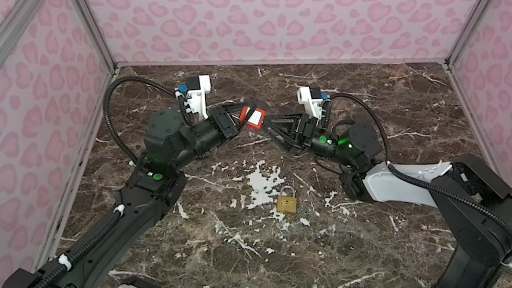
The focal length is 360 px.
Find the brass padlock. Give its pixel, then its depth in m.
(289, 205), 0.896 m
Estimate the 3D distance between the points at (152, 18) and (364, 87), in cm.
71.3
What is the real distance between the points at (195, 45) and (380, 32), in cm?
61.8
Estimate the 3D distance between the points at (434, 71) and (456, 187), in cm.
80.1
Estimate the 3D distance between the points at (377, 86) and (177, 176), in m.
0.77
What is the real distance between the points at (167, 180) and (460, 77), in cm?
108.6
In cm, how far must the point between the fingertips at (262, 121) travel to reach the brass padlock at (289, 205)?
27.4
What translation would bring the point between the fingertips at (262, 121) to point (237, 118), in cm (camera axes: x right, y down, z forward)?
-5.0, -1.0, -3.5
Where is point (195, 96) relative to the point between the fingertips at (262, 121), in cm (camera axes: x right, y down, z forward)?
-13.0, -5.3, -4.9
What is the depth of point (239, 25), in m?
1.15
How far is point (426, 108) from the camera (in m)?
1.11
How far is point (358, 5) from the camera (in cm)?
109.4
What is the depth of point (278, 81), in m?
1.18
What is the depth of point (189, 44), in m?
1.21
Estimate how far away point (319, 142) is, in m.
0.72
